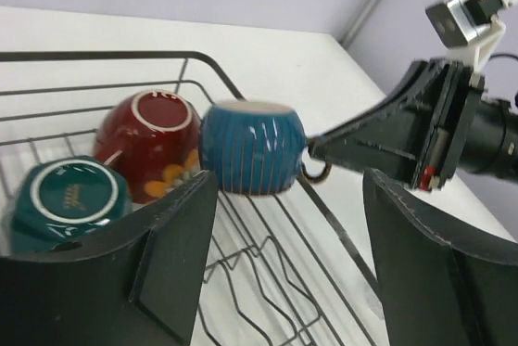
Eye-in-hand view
[request] Suppose a haze effect is added that grows stronger toward the top of the picture; which of the blue cup seen at (254, 141) or the teal mug seen at (69, 197) looks hazier?
[reply] The blue cup
[request] From the viewpoint of someone facing the lens, which side is the blue cup seen at (254, 141) on when compared to the teal mug seen at (69, 197), left or right?
[reply] Left
[request] With y measured upward from the image's bottom edge, which of the blue cup seen at (254, 141) or the teal mug seen at (69, 197) comes first when sorting by y ascending?
[reply] The teal mug
[request] To slide the blue cup seen at (254, 141) until it touches the teal mug seen at (69, 197), which way, right or left, must the blue cup seen at (254, 141) be pushed as seen in the image?
[reply] Left
